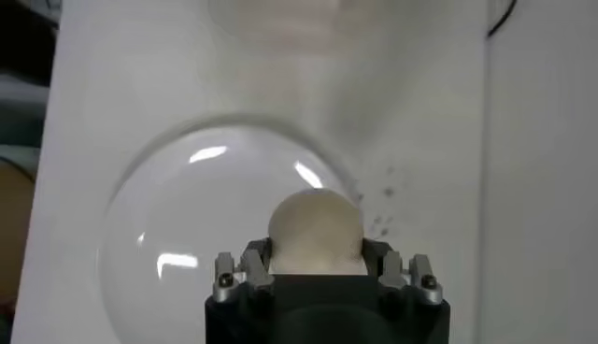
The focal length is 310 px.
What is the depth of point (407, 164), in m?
0.407
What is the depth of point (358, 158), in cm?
39.6
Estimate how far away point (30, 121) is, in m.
0.801
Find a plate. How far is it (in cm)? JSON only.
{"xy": [168, 224], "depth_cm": 35.2}
